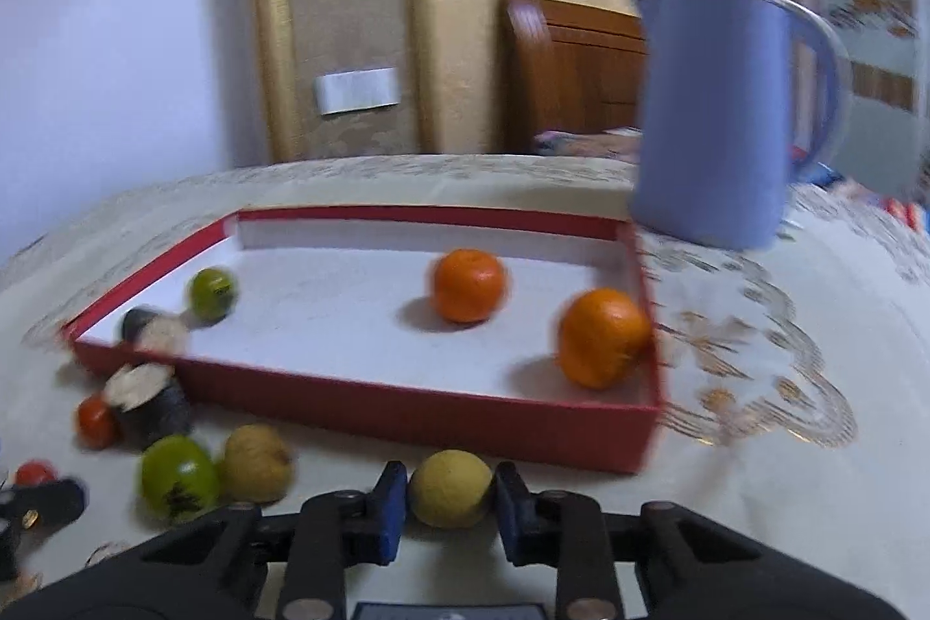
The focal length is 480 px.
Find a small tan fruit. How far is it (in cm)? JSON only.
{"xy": [451, 488], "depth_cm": 13.3}
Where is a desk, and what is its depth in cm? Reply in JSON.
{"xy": [788, 528], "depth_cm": 13.7}
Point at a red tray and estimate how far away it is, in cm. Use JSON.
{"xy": [412, 406], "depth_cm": 17.3}
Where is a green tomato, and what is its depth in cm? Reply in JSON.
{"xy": [212, 294], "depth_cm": 26.9}
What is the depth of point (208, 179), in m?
0.69
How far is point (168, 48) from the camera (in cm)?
74.5
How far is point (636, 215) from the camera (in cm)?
40.8
